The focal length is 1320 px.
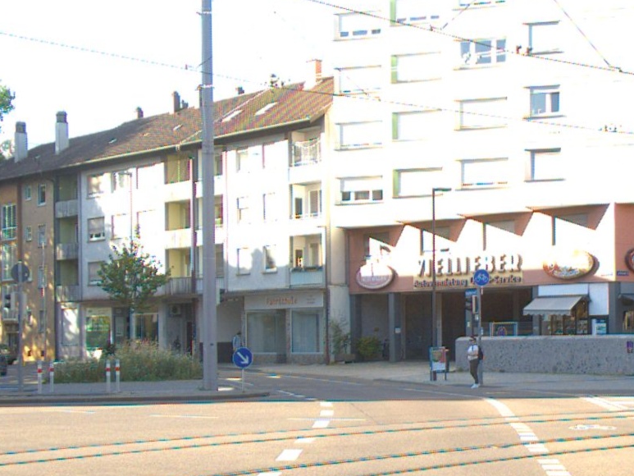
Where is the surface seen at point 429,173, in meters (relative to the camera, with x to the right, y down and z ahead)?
(5.67, -3.10, 66.60)

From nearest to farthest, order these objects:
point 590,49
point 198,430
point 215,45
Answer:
point 198,430 → point 215,45 → point 590,49

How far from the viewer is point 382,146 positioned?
6984 cm

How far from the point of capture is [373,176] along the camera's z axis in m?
69.9

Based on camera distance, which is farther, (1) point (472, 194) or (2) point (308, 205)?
(2) point (308, 205)

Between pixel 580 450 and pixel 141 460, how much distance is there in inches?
221

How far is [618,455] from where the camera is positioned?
16190 mm

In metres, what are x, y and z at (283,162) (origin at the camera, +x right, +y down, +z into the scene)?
(-1.87, -4.05, 75.25)

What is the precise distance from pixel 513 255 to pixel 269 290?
16.8m

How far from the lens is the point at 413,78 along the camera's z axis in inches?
2643

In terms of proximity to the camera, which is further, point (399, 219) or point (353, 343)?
point (353, 343)

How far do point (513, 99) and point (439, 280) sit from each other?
9.73 meters

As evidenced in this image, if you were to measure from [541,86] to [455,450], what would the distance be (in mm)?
44748

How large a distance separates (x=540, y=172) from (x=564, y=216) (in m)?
2.42

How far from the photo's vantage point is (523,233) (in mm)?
62876

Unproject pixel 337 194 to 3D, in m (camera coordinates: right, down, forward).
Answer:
(1.11, -2.14, 70.48)

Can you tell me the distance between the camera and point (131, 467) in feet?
52.0

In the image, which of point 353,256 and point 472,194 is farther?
point 353,256

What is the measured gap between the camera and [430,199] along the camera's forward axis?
66.3 metres

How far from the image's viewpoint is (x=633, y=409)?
1011 inches

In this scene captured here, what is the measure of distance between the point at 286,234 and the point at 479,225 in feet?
44.9

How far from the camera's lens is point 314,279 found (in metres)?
72.7

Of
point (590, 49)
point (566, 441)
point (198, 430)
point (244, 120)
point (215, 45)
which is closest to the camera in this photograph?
point (566, 441)
